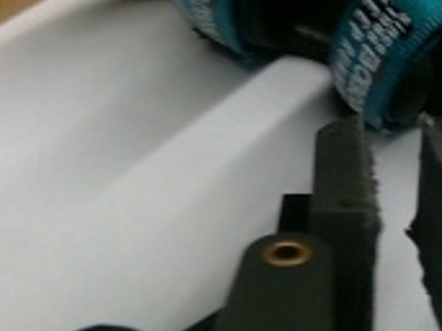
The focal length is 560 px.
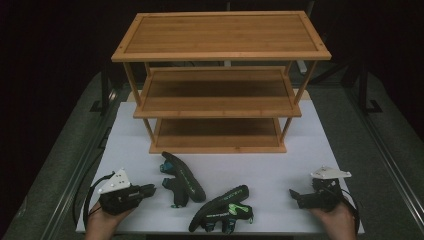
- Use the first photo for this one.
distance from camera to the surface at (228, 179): 17.0 centimetres.
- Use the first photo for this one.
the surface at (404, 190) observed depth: 15.9 centimetres.
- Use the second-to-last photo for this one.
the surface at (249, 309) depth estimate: 6.3 centimetres.
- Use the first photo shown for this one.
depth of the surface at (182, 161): 17.6 centimetres.
